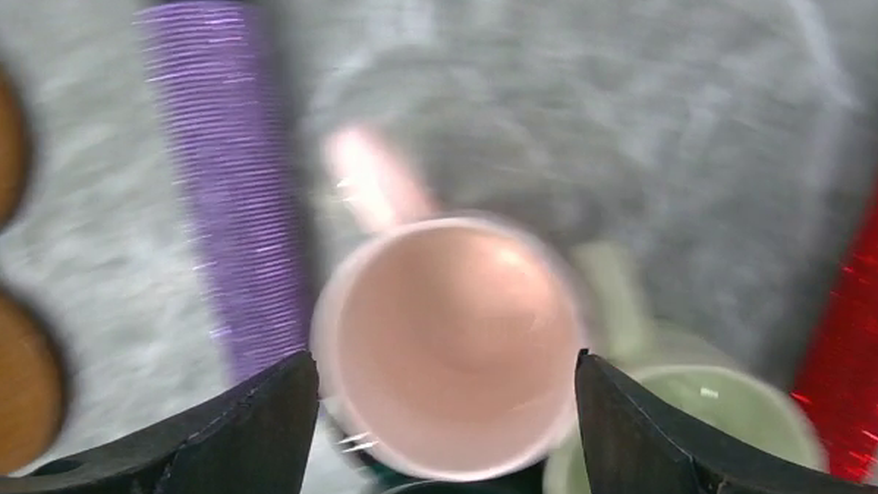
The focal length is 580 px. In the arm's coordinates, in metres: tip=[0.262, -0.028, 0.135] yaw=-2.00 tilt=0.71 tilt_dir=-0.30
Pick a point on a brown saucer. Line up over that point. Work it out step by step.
Brown saucer: at (25, 397)
Spot straight below the gripper: (484, 291)
Offset right in the image ≈ -0.234 m
Offset up in the image ≈ -0.060 m
Image right, in the arm's axes = (cos(yaw), sin(yaw)) = (cos(-2.00), sin(-2.00)) = (-0.416, -0.909)
Image up, in the arm's axes = (-sin(yaw), cos(yaw)) = (0.909, -0.416)
Move = offset right · image right + offset up · image up = -0.234 · (-0.416, -0.909) + (-0.060) · (0.909, -0.416) = (0.043, 0.238) m
Goal = tip + move = (0.262, -0.028) + (0.043, 0.238) = (0.305, 0.210) m
Distance to move = √(0.043² + 0.238²) = 0.242 m
Already lined up (within 0.02 m)? 0.242 ≥ 0.02, so no
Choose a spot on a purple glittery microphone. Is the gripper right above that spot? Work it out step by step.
Purple glittery microphone: at (208, 46)
Spot straight below the gripper: (484, 291)
Offset right in the image ≈ -0.104 m
Offset up in the image ≈ 0.099 m
Image right, in the arm's axes = (cos(yaw), sin(yaw)) = (cos(-2.00), sin(-2.00)) = (-0.416, -0.909)
Image up, in the arm's axes = (-sin(yaw), cos(yaw)) = (0.909, -0.416)
Move = offset right · image right + offset up · image up = -0.104 · (-0.416, -0.909) + 0.099 · (0.909, -0.416) = (0.133, 0.053) m
Goal = tip + move = (0.262, -0.028) + (0.133, 0.053) = (0.395, 0.025) m
Distance to move = √(0.133² + 0.053²) = 0.143 m
Lined up (within 0.02 m)? 0.143 ≥ 0.02, so no
